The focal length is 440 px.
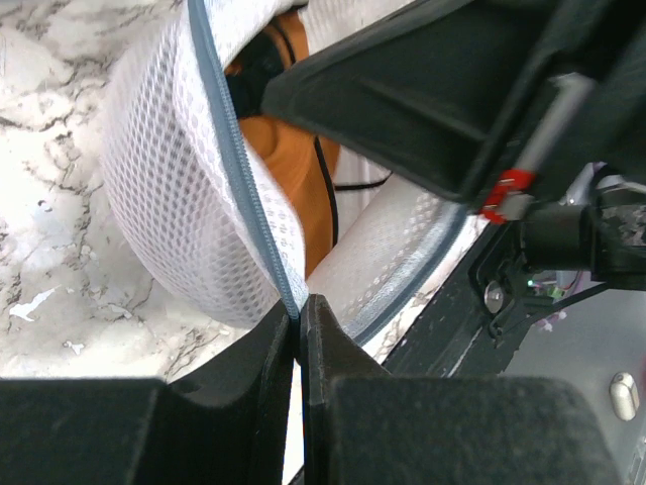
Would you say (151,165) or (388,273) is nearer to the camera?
(151,165)

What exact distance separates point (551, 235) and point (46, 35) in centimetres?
40.8

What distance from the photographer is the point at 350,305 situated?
17.4 centimetres

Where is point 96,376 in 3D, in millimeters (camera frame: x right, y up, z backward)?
(-106, -63, -202)

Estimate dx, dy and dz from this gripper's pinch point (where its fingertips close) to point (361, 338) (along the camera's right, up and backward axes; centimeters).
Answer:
(2.3, -1.7, -2.1)

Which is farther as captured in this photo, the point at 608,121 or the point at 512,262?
the point at 512,262

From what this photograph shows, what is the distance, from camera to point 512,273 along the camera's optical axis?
423 mm

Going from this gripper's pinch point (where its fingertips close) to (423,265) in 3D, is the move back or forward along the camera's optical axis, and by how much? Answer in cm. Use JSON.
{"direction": "forward", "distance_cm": 2.9}

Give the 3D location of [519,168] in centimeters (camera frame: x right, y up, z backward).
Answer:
(6.0, 2.3, -13.5)

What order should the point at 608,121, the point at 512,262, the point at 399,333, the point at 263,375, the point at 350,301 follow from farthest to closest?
1. the point at 512,262
2. the point at 399,333
3. the point at 350,301
4. the point at 608,121
5. the point at 263,375

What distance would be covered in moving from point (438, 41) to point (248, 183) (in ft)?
0.239

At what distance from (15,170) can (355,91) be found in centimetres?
14.4

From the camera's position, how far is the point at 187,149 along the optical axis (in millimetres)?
130

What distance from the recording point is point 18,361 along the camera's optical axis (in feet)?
0.590

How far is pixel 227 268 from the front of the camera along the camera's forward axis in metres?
0.145

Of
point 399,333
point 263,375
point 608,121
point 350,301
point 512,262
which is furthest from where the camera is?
point 512,262

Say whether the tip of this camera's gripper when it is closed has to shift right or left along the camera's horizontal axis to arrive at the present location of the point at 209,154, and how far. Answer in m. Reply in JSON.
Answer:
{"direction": "left", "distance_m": 0.024}

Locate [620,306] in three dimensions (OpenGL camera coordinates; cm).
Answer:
(43.2, -9.3, -63.1)

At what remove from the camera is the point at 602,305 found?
1.919ft

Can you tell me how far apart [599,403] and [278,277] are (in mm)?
629

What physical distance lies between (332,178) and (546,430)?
0.825ft

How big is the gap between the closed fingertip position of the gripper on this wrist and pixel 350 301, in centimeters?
3.3

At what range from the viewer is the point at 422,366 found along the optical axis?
0.348 m

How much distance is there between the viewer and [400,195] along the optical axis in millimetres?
188

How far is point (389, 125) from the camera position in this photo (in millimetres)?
151

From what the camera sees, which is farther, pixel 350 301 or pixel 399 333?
pixel 399 333

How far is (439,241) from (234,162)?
9.5cm
